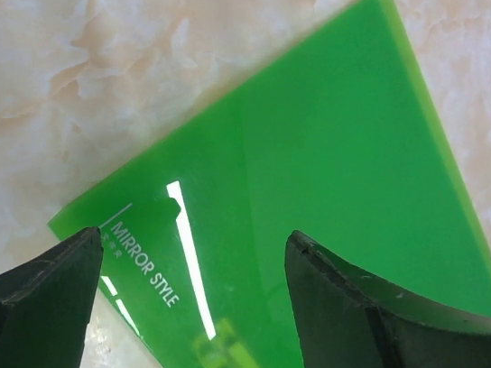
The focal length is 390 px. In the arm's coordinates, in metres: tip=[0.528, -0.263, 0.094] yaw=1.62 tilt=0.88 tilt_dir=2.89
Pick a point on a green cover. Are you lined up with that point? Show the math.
Green cover: pixel (314, 154)
Spot straight below the gripper: (149, 221)
Offset right in the picture ≈ 0.105 m
Offset up in the picture ≈ 0.038 m
Picture right, in the arm's axes = (cos(yaw), sin(yaw)) = (cos(1.62), sin(1.62)) = (-0.049, 0.999)
Picture up, in the arm's axes = (-sin(yaw), cos(yaw)) = (-0.999, -0.049)
Move = offset right * picture right + offset up * picture up = 0.105 * (-0.049, 0.999) + 0.038 * (-0.999, -0.049) = (-0.043, 0.103) m
Goal = tip + move = (0.528, -0.263) + (-0.043, 0.103) = (0.485, -0.160) m
Length of the move = sqrt((-0.043)^2 + 0.103^2) = 0.112 m
Lined up (within 0.02 m)? 0.112 >= 0.02, so no
